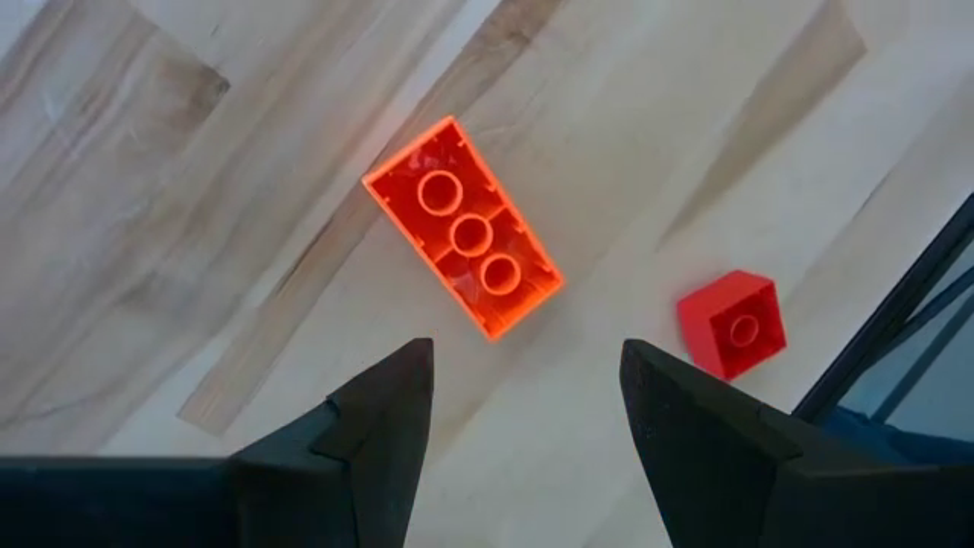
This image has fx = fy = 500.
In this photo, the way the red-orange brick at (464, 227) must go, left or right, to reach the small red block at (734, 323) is right.
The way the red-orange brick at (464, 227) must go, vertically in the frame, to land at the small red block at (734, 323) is down.
